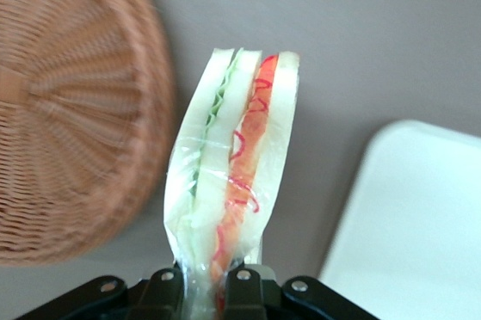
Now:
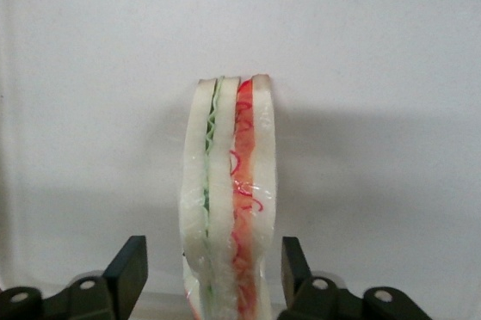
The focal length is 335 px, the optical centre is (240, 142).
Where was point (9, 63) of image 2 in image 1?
[358, 199]
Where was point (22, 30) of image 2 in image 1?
[377, 180]
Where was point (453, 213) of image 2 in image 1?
out of view
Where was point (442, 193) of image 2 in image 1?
out of view
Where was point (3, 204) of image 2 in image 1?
hidden
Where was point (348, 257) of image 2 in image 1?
out of view
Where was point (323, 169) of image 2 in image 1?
out of view
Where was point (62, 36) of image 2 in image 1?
[403, 189]
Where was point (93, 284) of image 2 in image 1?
on the gripper
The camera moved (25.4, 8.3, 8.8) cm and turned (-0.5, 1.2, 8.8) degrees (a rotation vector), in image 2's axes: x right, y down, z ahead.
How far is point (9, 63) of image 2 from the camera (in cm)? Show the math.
Match in image 1: (358, 199)
Lens distortion: small
With the camera's turn undone = (358, 199) rotated by (0.5, -1.2, -8.8) degrees = (357, 178)
Disparity in x = 357 - 9 = 348 px
Pixels from centre = 357 - 240 = 117 px
Depth = (focal length * move right - pixels from centre * move ahead) / disparity = (335 * 25.4 - 117 * 8.8) / 348 = (8509 - 1029.6) / 348 = 7479.4 / 348 = 21.5 cm
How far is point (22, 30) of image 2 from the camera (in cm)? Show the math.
Match in image 1: (377, 180)
Lens distortion: small
With the camera's turn undone = (377, 180) rotated by (0.5, -1.2, -8.8) degrees = (373, 156)
Disparity in x = 373 - 22 = 351 px
Pixels from centre = 373 - 240 = 133 px
Depth = (focal length * move right - pixels from centre * move ahead) / disparity = (335 * 25.4 - 133 * 8.8) / 351 = (8509 - 1170.4) / 351 = 7338.6 / 351 = 20.9 cm
